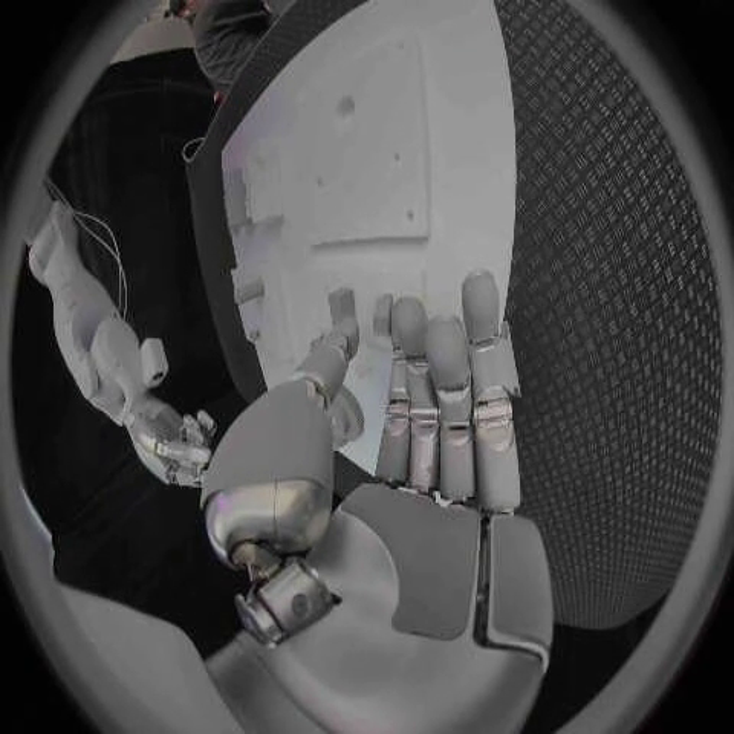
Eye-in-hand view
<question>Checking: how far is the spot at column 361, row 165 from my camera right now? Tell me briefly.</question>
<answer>Maybe 11.6 centimetres.</answer>
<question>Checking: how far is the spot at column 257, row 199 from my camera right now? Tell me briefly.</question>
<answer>Maybe 17.7 centimetres.</answer>
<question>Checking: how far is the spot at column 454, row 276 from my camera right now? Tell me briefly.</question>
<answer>Maybe 11.9 centimetres.</answer>
